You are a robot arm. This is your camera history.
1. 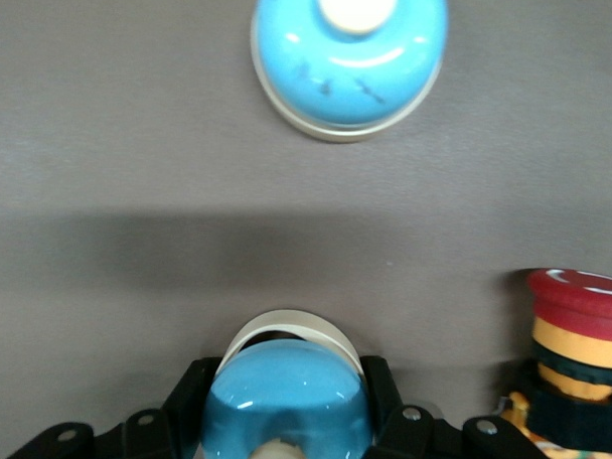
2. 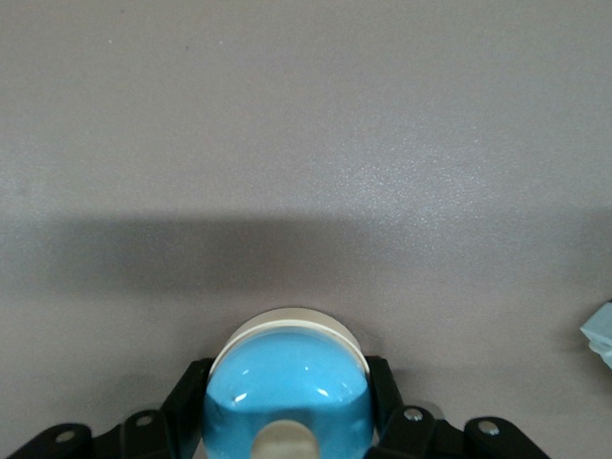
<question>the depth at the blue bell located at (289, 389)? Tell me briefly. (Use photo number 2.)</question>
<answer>It's roughly 0.116 metres from the lens.</answer>
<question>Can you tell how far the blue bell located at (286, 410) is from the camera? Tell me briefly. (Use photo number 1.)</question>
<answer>Its depth is about 0.114 metres.</answer>
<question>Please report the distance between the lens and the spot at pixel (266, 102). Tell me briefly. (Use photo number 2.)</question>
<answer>Its depth is about 0.149 metres.</answer>
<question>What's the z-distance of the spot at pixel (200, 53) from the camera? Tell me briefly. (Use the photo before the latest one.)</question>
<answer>About 0.141 metres from the camera.</answer>
